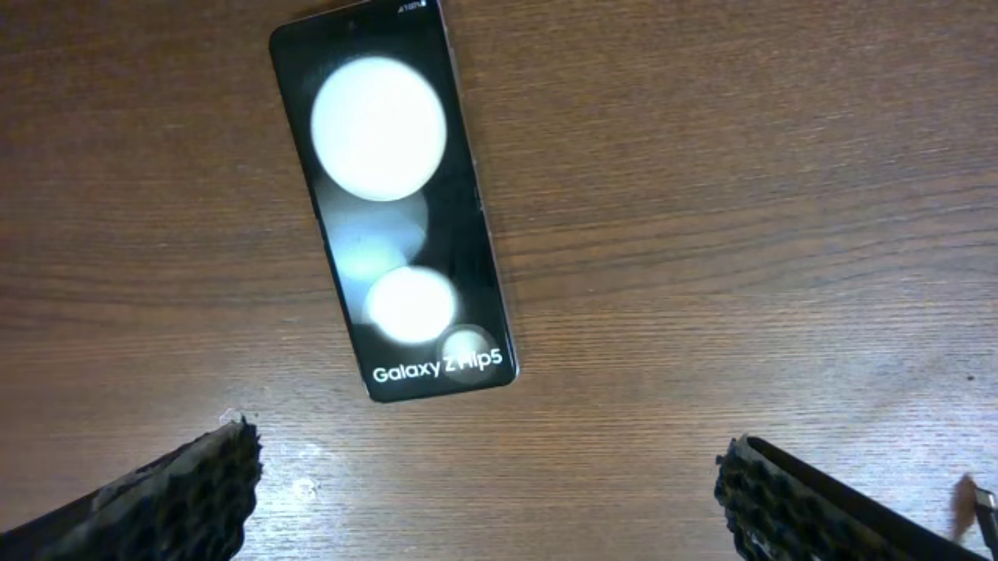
How far forward until the jaws are level with the phone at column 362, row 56? A rough figure will do.

14cm.

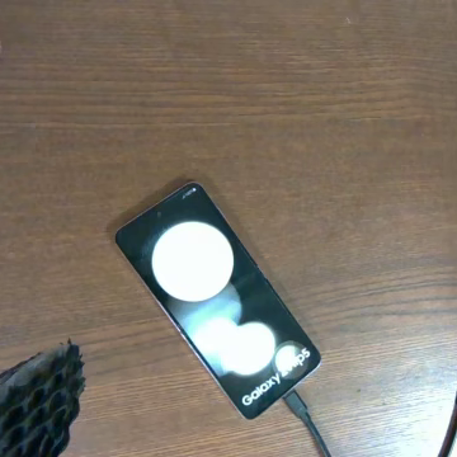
How far forward until the jaws are level with the phone? A rough figure will do.

17cm.

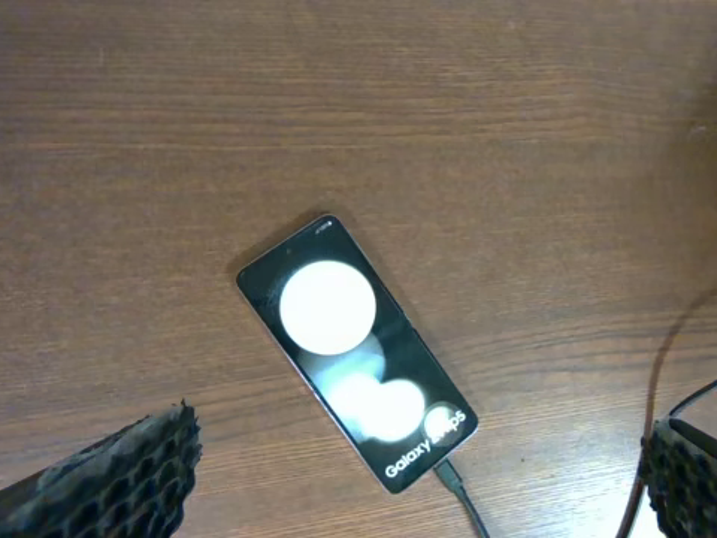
How far forward until the jaws are level with the phone at column 312, row 286? A rough figure will do.

18cm.

